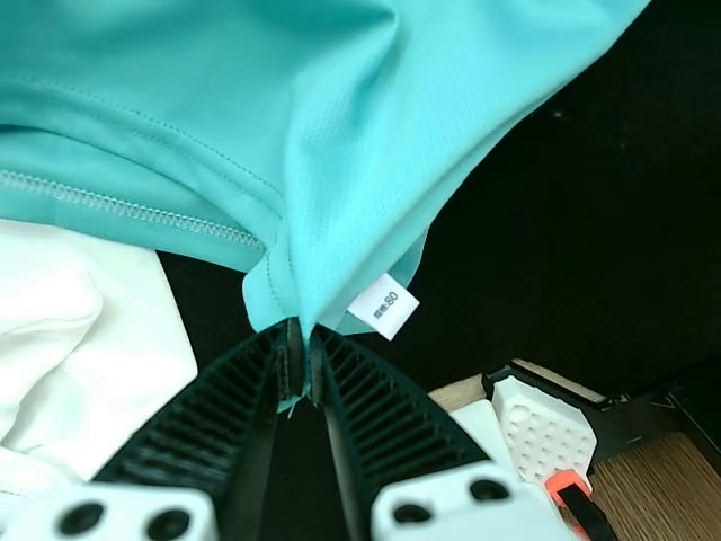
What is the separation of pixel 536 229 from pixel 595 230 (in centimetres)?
2.3

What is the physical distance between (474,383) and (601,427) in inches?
2.53

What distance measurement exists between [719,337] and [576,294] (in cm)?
6.8

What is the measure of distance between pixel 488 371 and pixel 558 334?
35mm

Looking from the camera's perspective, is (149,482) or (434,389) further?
(434,389)

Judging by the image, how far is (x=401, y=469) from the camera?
0.084 metres

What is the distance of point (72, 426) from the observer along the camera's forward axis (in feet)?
0.801

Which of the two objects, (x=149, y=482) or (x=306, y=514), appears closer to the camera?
(x=149, y=482)

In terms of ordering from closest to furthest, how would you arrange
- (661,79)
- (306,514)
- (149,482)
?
1. (149,482)
2. (661,79)
3. (306,514)

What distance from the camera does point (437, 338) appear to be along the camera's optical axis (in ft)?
0.751

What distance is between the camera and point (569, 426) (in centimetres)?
19.4

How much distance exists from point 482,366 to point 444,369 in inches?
0.68

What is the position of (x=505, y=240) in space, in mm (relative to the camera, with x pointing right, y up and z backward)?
(65, 9, -211)

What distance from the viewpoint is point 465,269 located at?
0.216 m

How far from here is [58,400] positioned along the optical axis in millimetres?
239

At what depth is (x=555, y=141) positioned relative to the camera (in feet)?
0.639

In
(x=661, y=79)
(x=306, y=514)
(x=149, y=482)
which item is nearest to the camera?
(x=149, y=482)

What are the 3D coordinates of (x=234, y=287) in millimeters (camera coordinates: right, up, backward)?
(-49, -11, -223)

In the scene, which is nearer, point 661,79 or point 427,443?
point 427,443

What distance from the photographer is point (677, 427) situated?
24.1 cm

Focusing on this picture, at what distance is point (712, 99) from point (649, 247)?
0.193ft

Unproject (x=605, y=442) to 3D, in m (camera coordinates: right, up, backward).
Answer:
(0.123, -0.085, -0.245)

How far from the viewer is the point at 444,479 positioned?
79 millimetres
